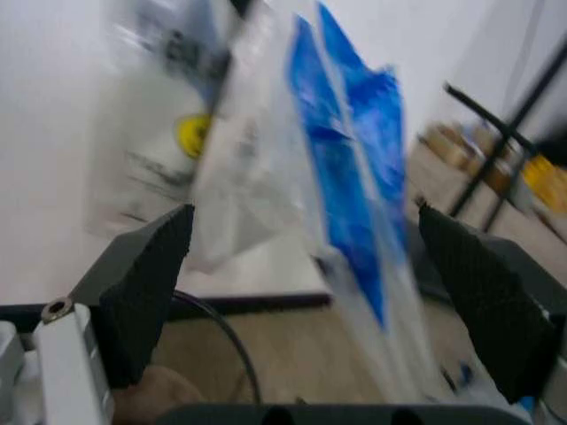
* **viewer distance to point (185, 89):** 39.8 centimeters
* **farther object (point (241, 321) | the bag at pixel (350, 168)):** point (241, 321)
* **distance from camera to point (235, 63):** 37.6 centimeters
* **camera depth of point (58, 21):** 32.7 centimeters
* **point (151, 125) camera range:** 40.2 centimeters
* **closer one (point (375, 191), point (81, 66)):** point (375, 191)
